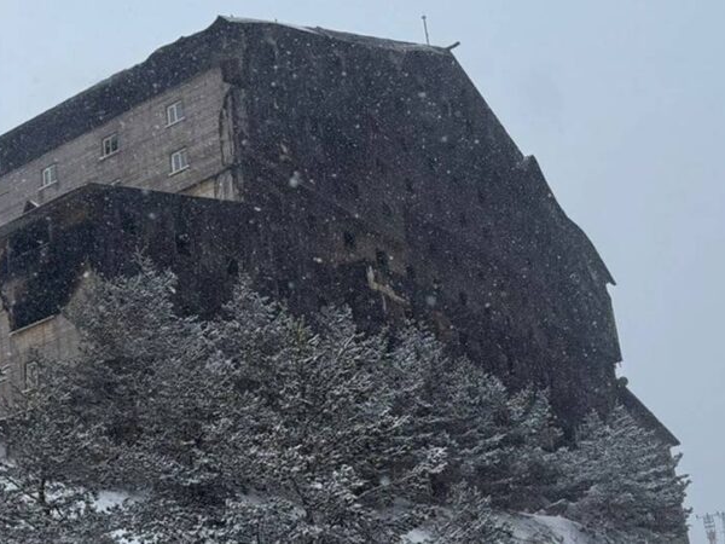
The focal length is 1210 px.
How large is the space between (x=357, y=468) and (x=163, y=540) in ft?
12.4

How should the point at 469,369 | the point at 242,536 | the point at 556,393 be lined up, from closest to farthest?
the point at 242,536 → the point at 469,369 → the point at 556,393

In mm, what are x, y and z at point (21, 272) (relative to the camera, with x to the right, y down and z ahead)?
(-9502, 17, 33630)

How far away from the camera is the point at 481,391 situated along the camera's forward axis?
3589 cm

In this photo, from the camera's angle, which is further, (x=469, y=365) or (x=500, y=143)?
(x=500, y=143)

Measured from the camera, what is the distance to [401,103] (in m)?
50.4

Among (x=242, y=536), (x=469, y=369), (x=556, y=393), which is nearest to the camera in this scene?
(x=242, y=536)

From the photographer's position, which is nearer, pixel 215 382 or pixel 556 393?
pixel 215 382

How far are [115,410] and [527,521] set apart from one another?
15.7m

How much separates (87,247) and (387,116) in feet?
62.7

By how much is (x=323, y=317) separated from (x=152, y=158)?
10.5 m

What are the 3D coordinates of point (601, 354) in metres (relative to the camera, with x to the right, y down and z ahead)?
(12.30, 4.26, 62.63)

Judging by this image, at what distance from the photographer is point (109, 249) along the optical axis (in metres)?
33.0

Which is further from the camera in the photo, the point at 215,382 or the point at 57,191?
the point at 57,191

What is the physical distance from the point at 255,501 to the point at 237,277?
14318 millimetres

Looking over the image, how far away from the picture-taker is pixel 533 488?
37.4m

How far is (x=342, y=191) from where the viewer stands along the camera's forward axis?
43.8 m

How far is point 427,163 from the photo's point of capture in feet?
167

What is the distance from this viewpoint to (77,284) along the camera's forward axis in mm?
32435

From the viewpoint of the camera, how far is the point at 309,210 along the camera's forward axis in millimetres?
41293

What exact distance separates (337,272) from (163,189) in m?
6.51

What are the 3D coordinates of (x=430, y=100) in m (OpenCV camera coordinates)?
(2.97, -7.43, 52.73)

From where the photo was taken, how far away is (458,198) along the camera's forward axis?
5262 centimetres
